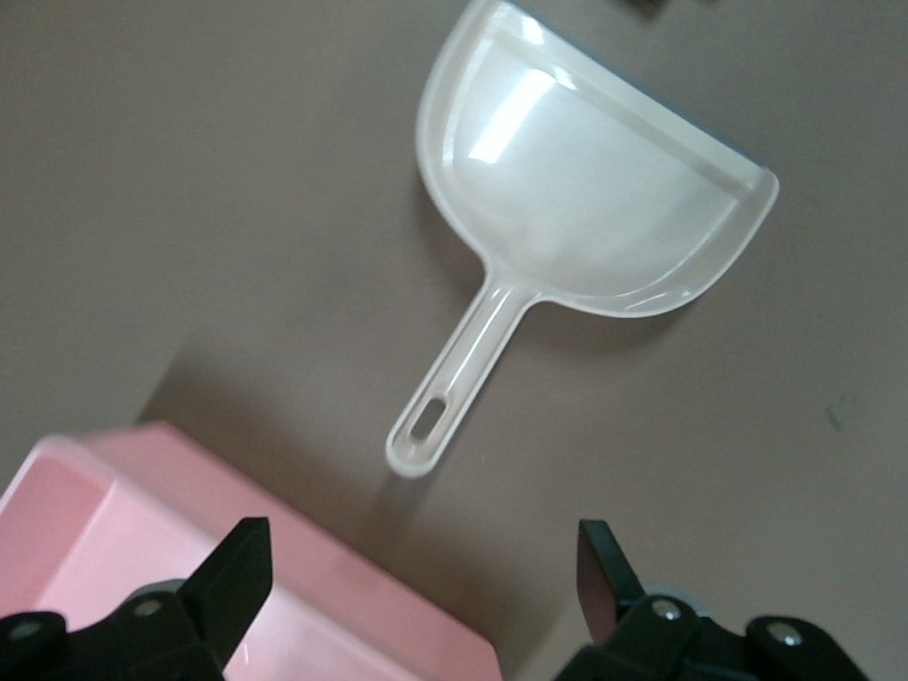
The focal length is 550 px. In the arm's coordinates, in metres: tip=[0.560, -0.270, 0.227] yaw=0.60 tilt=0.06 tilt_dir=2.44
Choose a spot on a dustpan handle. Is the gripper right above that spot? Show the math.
Dustpan handle: at (430, 419)
Where the gripper would land: (448, 433)
Offset right in the image ≈ -0.013 m
Offset up in the image ≈ 0.008 m
Image right, in the arm's axes = (cos(yaw), sin(yaw)) = (cos(0.60), sin(0.60)) = (0.825, 0.565)
Image up, in the arm's axes = (-sin(yaw), cos(yaw)) = (-0.565, 0.825)
Move = offset right · image right + offset up · image up = -0.013 · (0.825, 0.565) + 0.008 · (-0.565, 0.825) = (-0.015, -0.001) m
Target = tip + move = (0.560, -0.270) + (-0.015, -0.001) = (0.545, -0.271) m
Distance to move = √((-0.015)² + (-0.001)²) = 0.015 m
Lined up (within 0.02 m)? 0.015 < 0.02, so yes
